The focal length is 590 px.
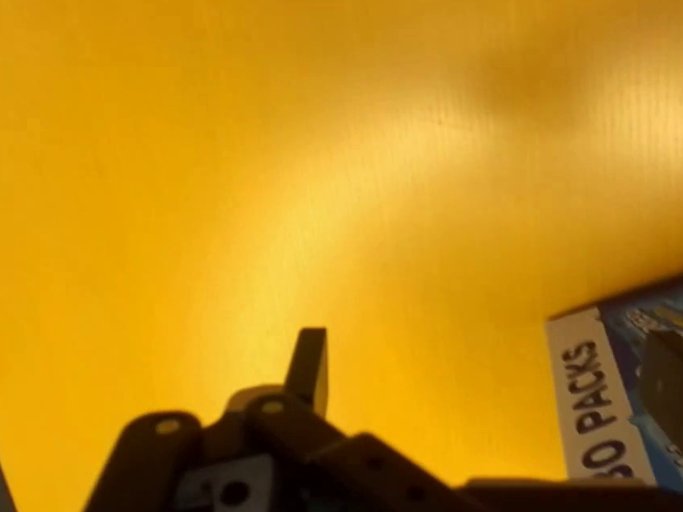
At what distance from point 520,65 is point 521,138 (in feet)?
0.16

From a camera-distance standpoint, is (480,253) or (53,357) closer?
(480,253)

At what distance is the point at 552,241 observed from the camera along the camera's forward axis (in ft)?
1.36

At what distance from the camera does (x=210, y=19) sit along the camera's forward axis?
43.2 centimetres

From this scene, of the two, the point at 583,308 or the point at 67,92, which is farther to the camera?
the point at 67,92

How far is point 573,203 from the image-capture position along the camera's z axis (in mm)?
400

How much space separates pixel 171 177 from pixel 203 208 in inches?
1.41

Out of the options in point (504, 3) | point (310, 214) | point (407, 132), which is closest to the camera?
point (504, 3)

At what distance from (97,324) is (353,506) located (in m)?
0.54

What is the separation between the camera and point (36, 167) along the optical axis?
528mm

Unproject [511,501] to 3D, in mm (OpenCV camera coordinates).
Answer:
(27, 39, 90)

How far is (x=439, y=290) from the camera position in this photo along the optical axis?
45.5 centimetres

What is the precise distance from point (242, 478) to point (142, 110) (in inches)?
16.51

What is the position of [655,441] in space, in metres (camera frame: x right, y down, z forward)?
(0.144, 0.085, 0.259)

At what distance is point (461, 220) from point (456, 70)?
4.14 inches

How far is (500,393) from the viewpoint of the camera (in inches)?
18.51

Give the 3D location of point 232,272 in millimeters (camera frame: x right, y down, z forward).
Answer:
(-92, 14, 507)

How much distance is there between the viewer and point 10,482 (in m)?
0.71

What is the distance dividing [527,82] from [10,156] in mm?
437

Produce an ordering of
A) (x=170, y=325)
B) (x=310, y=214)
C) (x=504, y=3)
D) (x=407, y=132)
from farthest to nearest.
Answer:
(x=170, y=325), (x=310, y=214), (x=407, y=132), (x=504, y=3)

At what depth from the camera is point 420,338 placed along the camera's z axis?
47.5 cm

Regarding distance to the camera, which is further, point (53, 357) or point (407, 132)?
point (53, 357)

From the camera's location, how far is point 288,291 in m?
0.50
